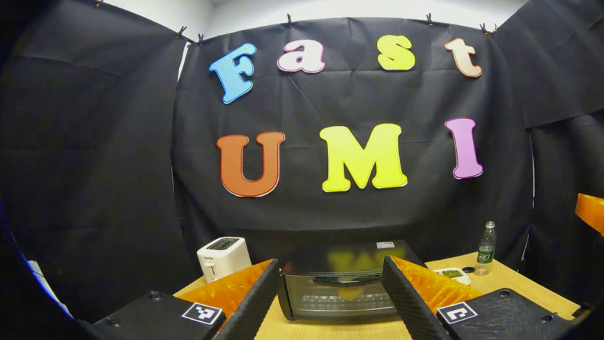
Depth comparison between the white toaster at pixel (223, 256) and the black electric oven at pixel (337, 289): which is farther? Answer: white toaster
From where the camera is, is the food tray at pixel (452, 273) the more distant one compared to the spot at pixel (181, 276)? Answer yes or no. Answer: no
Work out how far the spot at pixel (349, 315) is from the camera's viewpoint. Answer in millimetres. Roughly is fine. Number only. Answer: 433
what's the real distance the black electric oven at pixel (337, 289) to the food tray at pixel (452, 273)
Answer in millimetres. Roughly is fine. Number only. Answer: 438
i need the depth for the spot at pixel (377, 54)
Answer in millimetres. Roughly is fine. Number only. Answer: 907
